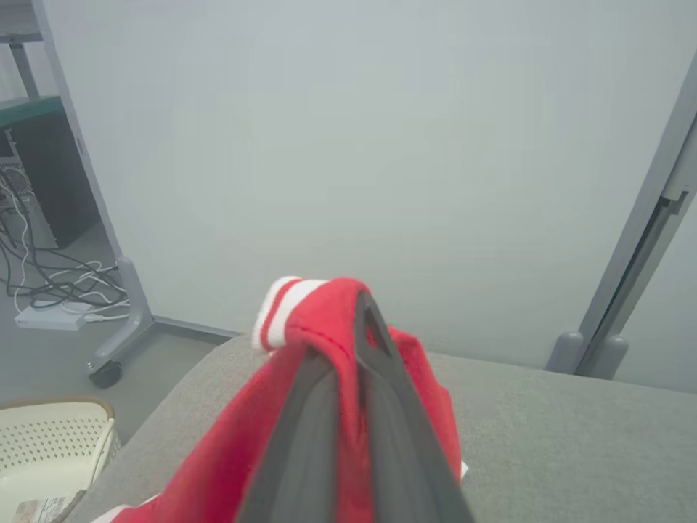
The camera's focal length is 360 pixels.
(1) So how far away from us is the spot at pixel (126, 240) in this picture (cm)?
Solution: 70.7 cm.
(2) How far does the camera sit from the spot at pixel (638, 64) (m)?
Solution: 0.378 m.
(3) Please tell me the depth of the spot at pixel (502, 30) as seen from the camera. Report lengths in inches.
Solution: 15.5 in.
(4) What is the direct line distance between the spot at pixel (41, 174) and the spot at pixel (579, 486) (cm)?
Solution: 140.5 cm.
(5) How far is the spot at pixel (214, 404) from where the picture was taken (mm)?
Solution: 334 mm.
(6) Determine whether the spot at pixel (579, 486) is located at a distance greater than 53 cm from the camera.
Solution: No.
